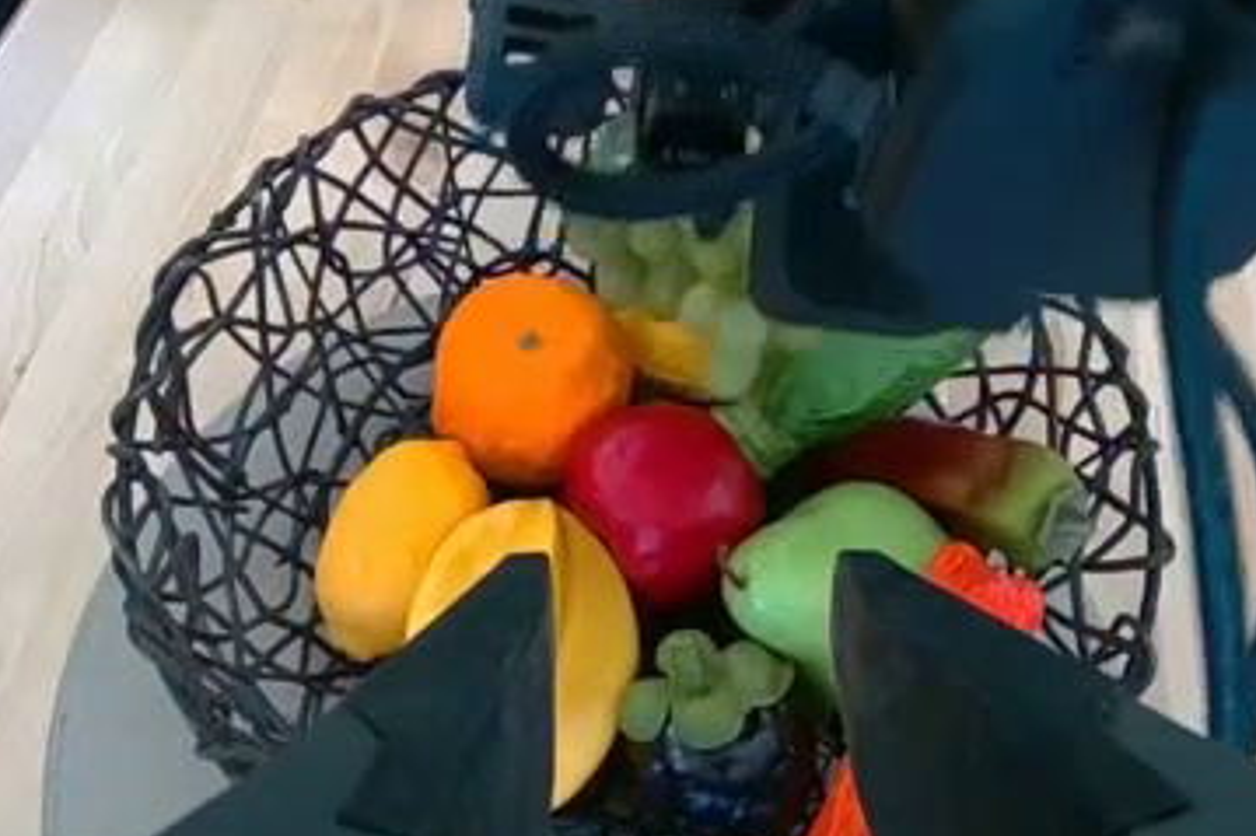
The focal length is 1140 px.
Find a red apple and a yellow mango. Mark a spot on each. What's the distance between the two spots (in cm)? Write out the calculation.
Red apple: at (662, 484), depth ≈ 37.2 cm
Yellow mango: at (414, 491), depth ≈ 38.0 cm
Gap in the image plane ≈ 8.2 cm
Depth gap = 38.0 − 37.2 = 0.8 cm
Distance = √(gap in the image plane² + depth gap²) = √(8.2² + 0.8²) = 8.2 cm
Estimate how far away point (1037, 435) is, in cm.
42.2
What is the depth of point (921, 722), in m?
0.088
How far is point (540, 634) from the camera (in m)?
0.087
